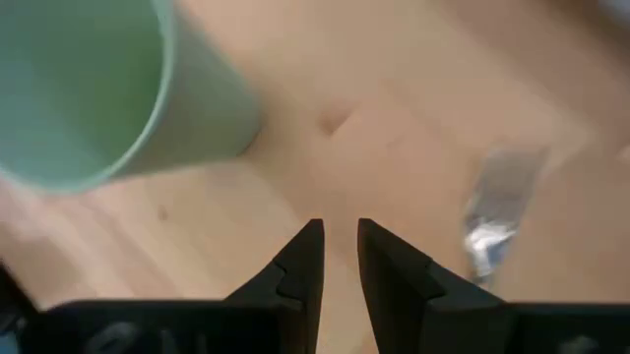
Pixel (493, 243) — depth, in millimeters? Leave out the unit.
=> 172
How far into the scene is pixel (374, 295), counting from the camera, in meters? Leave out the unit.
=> 0.084
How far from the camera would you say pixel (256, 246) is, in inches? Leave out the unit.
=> 7.8
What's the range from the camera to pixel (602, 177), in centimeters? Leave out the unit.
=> 16.1
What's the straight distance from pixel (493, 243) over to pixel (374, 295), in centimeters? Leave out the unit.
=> 12.0
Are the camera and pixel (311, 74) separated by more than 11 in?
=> No.
